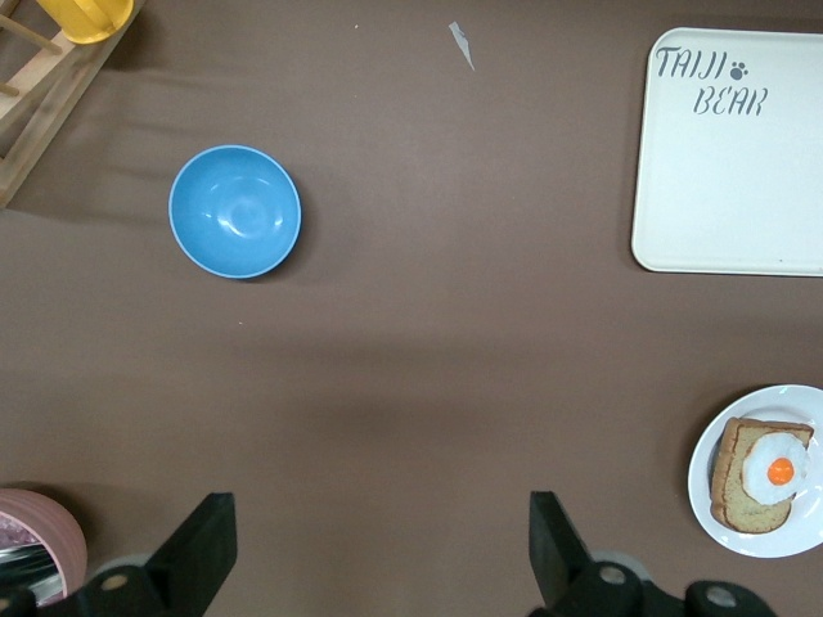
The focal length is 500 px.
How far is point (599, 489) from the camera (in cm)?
61.9
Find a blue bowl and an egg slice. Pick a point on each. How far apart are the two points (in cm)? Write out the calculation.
Blue bowl: pixel (233, 199), depth ≈ 54.0 cm
Egg slice: pixel (776, 463), depth ≈ 58.0 cm
Offset in the image plane ≈ 69.1 cm
Depth offset = 58.0 − 54.0 = 4.0 cm
Straight-line distance = √(offset in the image plane² + depth offset²) = √(69.1² + 4.0²) = 69.2 cm
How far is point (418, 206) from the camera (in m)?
0.563
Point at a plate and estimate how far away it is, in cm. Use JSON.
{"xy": [785, 404], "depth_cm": 58.8}
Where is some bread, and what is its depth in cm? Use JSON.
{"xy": [736, 510], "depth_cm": 58.9}
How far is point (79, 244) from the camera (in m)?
0.557
